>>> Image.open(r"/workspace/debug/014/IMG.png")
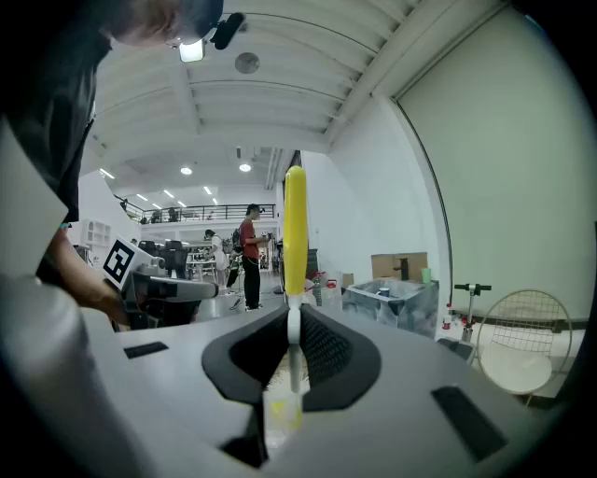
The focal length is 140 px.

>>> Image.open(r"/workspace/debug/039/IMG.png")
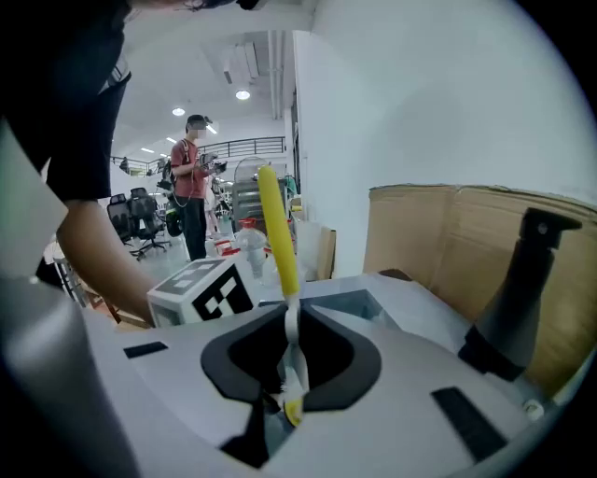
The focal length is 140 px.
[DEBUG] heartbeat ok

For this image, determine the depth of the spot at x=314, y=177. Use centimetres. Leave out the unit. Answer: 136
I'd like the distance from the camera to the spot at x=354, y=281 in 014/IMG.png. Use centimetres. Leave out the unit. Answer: 172
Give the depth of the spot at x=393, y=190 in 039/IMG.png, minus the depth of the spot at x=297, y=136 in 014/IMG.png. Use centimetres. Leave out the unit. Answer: -146
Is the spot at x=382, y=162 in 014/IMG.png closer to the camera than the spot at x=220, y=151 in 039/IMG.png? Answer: yes
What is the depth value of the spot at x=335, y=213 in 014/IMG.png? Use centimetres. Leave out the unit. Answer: 206
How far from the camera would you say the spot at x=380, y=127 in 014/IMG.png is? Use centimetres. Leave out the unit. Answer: 109
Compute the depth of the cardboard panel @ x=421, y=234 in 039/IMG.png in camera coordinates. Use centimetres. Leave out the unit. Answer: 26
